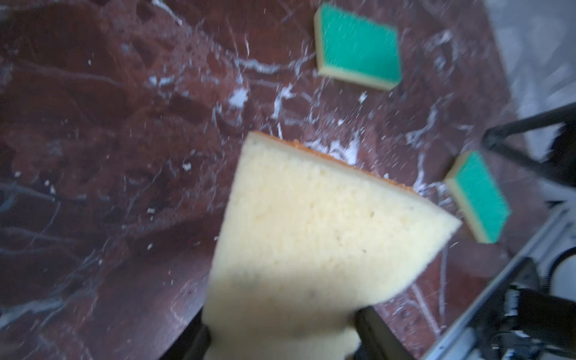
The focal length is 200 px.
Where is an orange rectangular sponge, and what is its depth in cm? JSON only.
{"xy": [312, 234], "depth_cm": 5.5}
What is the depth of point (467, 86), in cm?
35.6
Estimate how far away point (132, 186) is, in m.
0.157
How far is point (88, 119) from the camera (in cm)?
15.1
